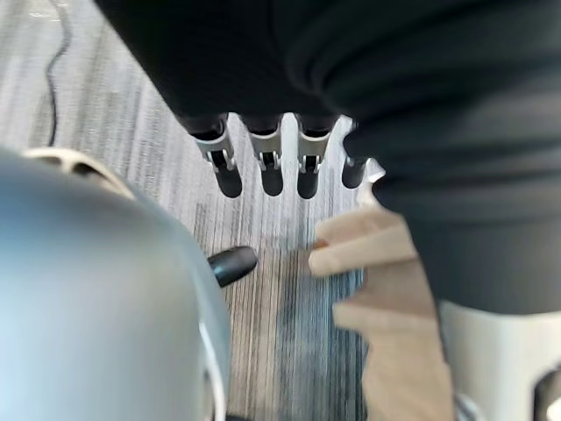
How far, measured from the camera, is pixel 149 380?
9.6 cm

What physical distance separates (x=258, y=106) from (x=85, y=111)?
0.60 metres

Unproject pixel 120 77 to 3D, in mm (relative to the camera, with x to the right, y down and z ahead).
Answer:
(-338, -286, 539)

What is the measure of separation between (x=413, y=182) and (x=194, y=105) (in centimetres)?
7.1

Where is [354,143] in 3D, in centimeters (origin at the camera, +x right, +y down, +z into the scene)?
(1.8, -2.0, 7.0)

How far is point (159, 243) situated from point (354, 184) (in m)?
0.13

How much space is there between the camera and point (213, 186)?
0.55m

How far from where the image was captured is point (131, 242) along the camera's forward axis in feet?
0.36

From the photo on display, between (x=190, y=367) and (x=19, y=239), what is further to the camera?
(x=190, y=367)

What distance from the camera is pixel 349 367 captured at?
0.54 m

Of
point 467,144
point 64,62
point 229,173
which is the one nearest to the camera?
point 467,144

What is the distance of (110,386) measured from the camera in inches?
3.21

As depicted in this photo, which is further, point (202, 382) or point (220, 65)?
point (202, 382)

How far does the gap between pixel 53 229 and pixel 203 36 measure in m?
0.08

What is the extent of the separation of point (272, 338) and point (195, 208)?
0.30 metres

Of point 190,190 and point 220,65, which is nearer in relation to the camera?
point 220,65

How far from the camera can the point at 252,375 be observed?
502 mm

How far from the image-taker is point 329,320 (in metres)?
0.55

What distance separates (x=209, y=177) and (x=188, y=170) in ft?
0.14

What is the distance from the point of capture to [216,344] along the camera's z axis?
0.15m

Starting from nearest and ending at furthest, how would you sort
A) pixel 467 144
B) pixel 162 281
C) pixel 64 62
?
pixel 467 144
pixel 162 281
pixel 64 62

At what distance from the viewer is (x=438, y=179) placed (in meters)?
0.06

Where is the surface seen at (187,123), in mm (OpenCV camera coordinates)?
(-40, -38, 106)
